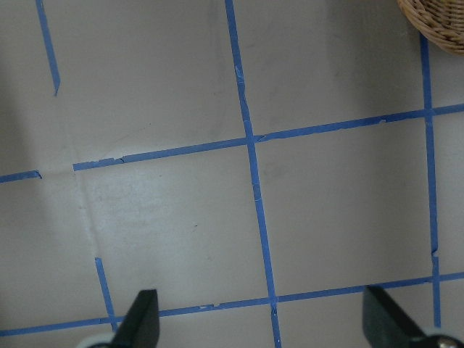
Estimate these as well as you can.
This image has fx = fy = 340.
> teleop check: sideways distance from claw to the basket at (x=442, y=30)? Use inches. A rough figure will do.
right by 8 inches
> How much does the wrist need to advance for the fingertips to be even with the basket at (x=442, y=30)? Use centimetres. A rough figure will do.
21 centimetres
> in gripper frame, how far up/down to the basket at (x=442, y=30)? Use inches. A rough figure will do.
up by 8 inches
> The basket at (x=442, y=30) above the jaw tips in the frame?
yes
